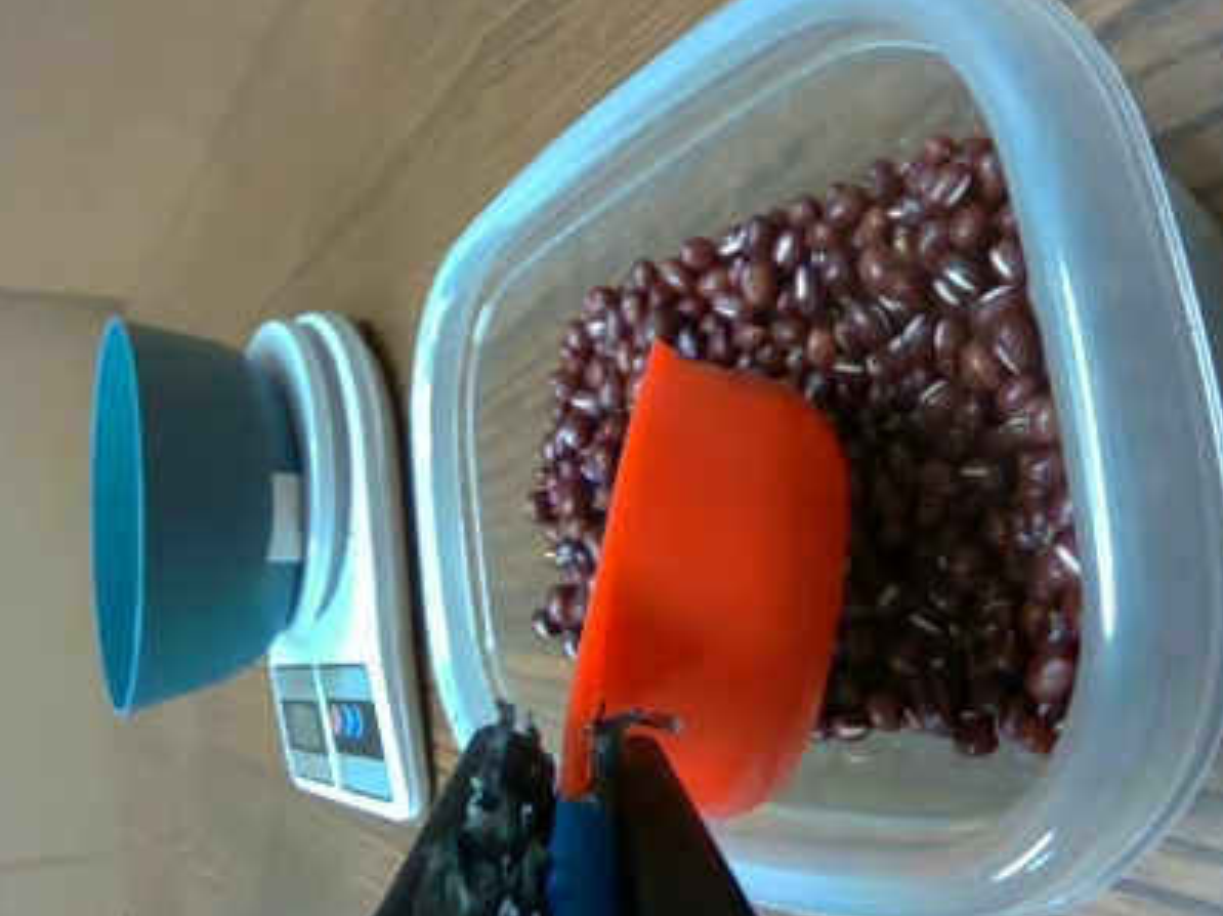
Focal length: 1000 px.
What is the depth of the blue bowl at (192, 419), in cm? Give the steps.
Actual size ≈ 13.9 cm
Edge pixels: (196, 339), (196, 686)
Size in the image = 686 − 339 = 347 px
Depth = focal length × actual size / size in the image = 1000 × 13.9 / 347 = 40.1 cm
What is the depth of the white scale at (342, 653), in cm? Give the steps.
Actual size ≈ 21.6 cm
Edge pixels: (312, 314), (356, 807)
Size in the image = √((356 − 312)² + (807 − 314)²) = 495 px
Depth = focal length × actual size / size in the image = 1000 × 21.6 / 495 = 43.6 cm
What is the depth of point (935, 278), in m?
0.148
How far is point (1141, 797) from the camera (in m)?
0.091
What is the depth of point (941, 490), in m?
0.150
